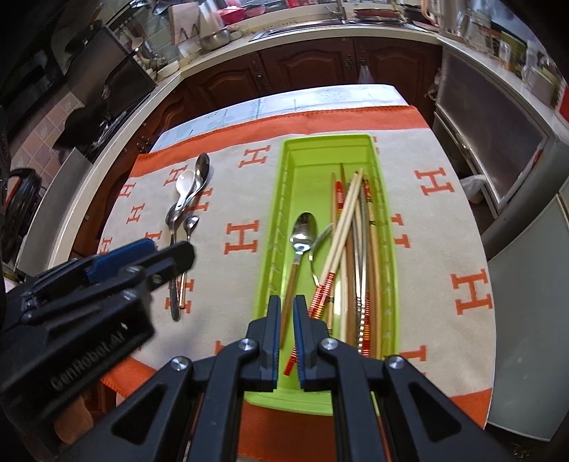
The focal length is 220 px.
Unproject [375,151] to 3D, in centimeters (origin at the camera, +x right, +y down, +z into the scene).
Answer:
(10.3, -10.7, 21.8)

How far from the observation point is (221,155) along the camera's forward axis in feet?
1.169

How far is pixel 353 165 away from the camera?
0.270 m

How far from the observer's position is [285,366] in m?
0.185

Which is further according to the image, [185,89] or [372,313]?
[185,89]

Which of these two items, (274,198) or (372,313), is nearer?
(372,313)

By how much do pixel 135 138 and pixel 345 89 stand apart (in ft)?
2.013

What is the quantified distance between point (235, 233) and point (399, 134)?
0.966 ft

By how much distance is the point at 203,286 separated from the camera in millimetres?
247

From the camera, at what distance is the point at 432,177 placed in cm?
23.1

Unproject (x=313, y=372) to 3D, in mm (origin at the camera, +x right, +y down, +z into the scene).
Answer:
(10, 44, 66)

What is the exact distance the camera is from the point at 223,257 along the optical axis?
0.259 metres

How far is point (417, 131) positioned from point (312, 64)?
2.087 ft

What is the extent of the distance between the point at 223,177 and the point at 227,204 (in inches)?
2.46

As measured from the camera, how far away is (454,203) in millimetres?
205

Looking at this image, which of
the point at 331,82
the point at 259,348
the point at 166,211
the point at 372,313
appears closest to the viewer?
the point at 259,348

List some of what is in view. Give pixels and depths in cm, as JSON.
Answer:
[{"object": "wooden-handled spoon", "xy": [302, 237], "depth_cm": 22.8}]

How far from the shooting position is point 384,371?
0.198ft
